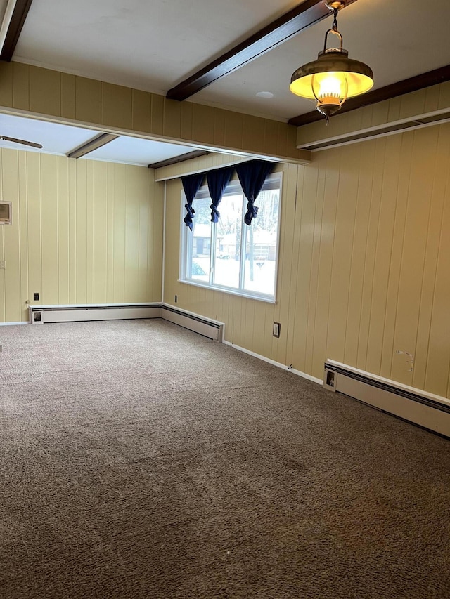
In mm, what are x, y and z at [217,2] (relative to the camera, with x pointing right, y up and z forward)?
(-38, 1512, 2330)

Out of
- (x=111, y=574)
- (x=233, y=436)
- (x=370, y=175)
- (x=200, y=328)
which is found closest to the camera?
(x=111, y=574)

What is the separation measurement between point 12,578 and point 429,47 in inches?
139

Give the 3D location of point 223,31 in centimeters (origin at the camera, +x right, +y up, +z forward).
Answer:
(-1, 155, 266)

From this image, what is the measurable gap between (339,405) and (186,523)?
2.11 metres

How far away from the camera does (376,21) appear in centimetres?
247

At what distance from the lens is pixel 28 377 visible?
14.3 feet

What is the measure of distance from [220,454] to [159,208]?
17.7ft

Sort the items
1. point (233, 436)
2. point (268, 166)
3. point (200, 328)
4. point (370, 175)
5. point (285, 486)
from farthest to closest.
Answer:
point (200, 328) > point (268, 166) > point (370, 175) > point (233, 436) > point (285, 486)

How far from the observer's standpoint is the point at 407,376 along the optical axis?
3.74 metres

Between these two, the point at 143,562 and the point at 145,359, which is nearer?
the point at 143,562

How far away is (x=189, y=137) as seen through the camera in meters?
3.89

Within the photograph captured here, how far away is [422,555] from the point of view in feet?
6.96

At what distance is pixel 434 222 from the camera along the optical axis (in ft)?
11.4

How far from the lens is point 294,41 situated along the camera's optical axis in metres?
2.75

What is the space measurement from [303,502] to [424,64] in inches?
113

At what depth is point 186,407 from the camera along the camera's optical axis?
3.79m

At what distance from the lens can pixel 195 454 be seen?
9.82 feet

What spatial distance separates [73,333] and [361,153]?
14.3ft

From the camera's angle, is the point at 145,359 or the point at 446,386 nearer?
the point at 446,386

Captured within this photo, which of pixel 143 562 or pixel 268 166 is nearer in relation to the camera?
pixel 143 562

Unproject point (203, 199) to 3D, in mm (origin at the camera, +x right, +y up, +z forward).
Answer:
(-312, 1465, 6676)

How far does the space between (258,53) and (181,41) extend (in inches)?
18.7
